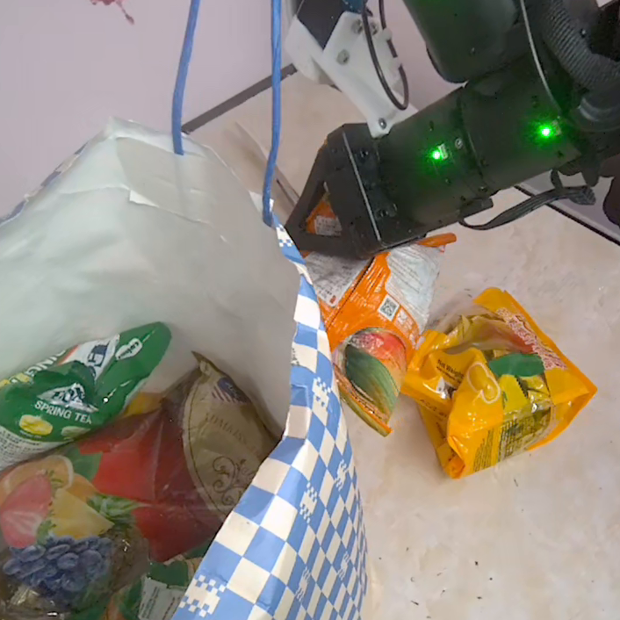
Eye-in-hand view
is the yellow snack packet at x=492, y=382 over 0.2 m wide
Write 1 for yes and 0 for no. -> 0
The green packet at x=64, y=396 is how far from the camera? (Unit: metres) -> 0.361
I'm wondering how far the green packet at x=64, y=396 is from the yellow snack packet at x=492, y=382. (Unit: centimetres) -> 30.2
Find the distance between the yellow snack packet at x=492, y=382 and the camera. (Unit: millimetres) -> 470
